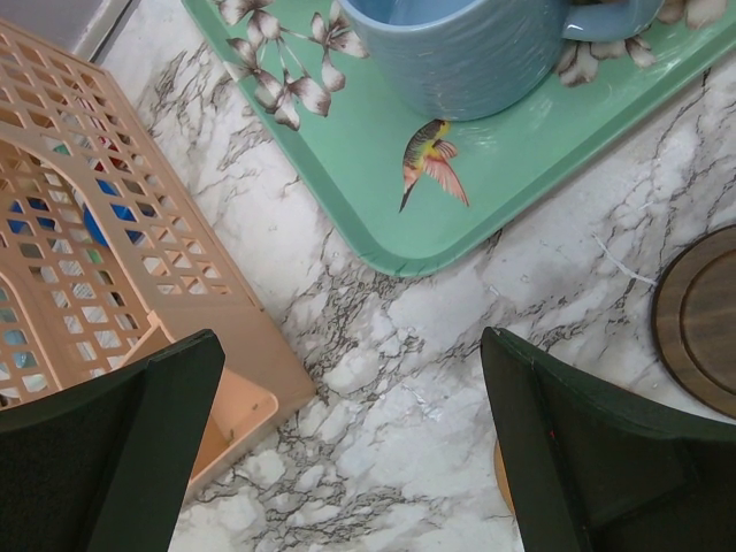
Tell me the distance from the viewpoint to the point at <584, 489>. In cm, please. 8.1 centimetres.
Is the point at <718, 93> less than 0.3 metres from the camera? Yes.
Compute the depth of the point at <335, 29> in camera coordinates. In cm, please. 28.1 centimetres.
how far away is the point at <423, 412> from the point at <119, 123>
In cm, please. 30.4 centimetres.
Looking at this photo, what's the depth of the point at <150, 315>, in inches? 8.7 inches.
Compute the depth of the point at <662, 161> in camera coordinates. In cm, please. 21.3 centimetres.
